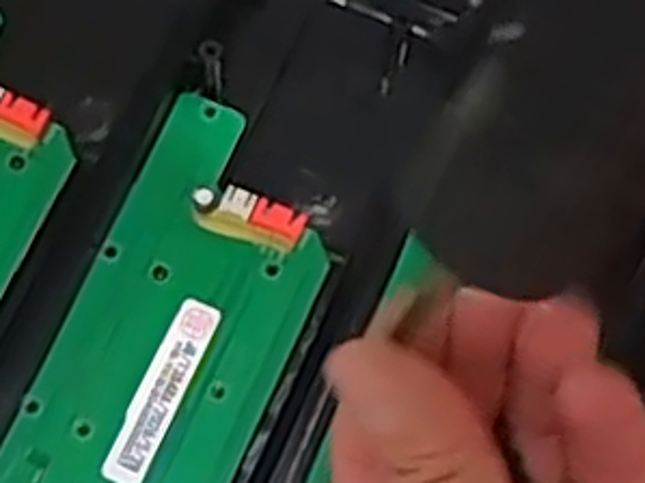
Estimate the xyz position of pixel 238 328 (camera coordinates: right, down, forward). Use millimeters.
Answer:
(-21, 22, 303)

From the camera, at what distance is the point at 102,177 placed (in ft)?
1.040

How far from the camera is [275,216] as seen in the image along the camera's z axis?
0.307 metres

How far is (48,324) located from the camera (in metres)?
0.303

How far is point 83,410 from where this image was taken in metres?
0.294

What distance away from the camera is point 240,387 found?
0.298 metres

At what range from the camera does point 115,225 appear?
0.311 m

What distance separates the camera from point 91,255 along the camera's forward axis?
12.13 inches

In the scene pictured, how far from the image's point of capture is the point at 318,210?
321 millimetres

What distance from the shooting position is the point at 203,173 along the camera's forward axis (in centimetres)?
31.6
